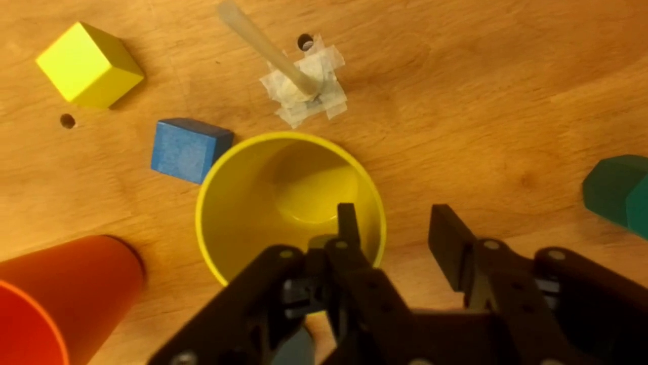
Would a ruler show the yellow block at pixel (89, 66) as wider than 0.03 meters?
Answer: Yes.
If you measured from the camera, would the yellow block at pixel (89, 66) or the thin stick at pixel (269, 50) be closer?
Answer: The thin stick.
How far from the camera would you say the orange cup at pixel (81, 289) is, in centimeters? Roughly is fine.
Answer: Its depth is about 20 centimeters.
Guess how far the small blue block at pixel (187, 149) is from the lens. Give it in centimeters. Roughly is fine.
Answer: About 20 centimeters from the camera.
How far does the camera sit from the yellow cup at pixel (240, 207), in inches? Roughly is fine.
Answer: 7 inches, roughly.
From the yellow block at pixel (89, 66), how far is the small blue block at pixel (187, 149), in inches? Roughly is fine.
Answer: Looks like 3 inches.
